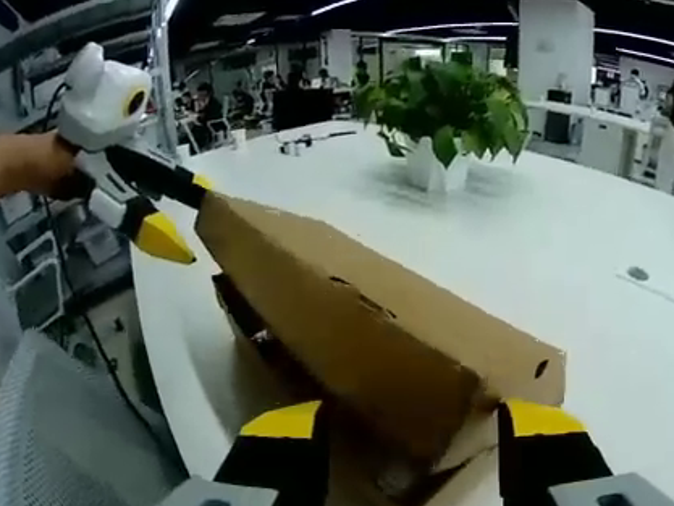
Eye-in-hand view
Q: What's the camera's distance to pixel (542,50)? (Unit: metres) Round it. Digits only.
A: 4.03
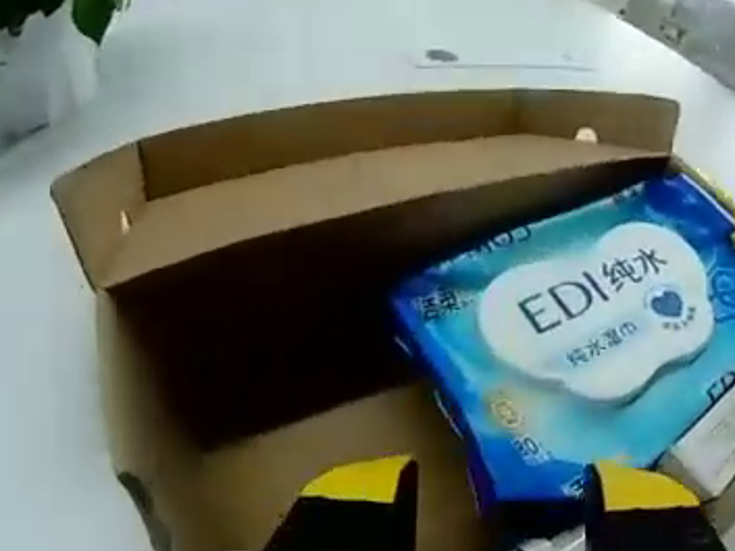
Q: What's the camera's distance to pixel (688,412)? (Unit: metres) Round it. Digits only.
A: 0.13
